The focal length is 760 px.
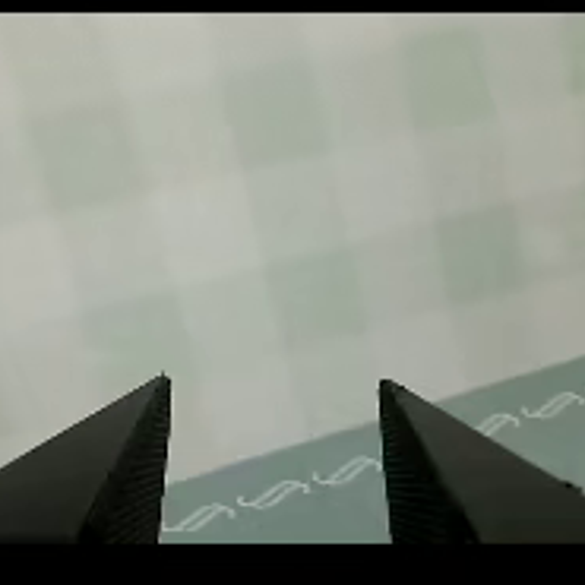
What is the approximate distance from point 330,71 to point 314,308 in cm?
10.2

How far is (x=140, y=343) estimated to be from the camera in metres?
0.32

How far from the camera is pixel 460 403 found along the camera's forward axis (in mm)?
353

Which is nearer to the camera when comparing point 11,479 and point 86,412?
point 11,479

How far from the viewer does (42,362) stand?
0.31 metres

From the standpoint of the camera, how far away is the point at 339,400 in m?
0.34

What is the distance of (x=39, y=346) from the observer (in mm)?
307

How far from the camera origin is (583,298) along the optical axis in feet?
1.19

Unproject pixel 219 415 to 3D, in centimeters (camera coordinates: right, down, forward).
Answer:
(-3.1, 5.3, 32.7)

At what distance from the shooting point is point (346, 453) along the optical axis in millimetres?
342

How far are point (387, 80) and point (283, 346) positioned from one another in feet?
0.41

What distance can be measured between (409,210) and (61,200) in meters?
0.15

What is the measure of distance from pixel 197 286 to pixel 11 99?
0.10 meters

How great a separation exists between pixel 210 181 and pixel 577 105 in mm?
173

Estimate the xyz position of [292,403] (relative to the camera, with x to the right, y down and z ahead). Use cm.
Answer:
(0.0, 4.9, 33.4)

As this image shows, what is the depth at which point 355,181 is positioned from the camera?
330mm

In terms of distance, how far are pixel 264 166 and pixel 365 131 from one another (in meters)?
0.05

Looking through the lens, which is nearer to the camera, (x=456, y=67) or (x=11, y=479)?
(x=11, y=479)

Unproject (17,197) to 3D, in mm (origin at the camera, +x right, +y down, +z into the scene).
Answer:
(-108, -37, 298)

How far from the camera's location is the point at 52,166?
0.984 feet
